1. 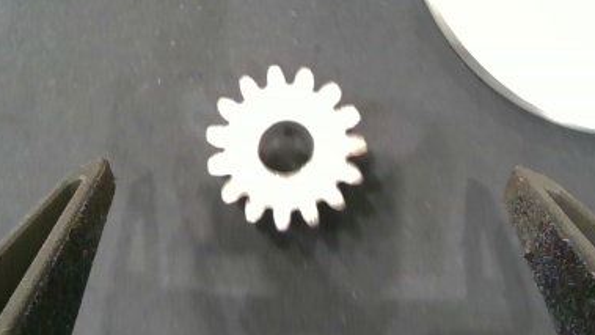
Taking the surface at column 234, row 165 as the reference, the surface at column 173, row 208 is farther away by 2.2 cm.
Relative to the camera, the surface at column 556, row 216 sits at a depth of 10.5 cm.
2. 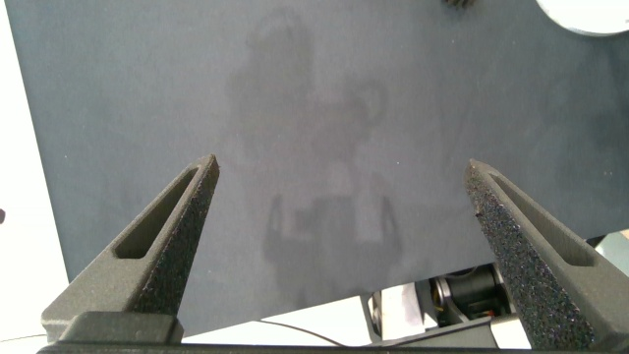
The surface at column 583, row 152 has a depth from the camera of 31.3 cm.
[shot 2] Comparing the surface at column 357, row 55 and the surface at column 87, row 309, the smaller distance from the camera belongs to the surface at column 87, row 309.
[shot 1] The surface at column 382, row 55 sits 16.3 cm from the camera.
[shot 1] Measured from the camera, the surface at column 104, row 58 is 15.8 cm away.
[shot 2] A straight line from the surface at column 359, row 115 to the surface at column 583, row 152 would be 22.5 cm long.
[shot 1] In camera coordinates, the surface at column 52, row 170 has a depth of 15.6 cm.
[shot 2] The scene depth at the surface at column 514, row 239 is 9.2 cm.
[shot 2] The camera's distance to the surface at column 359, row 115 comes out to 32.0 cm.
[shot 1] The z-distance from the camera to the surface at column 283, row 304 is 16.0 cm.
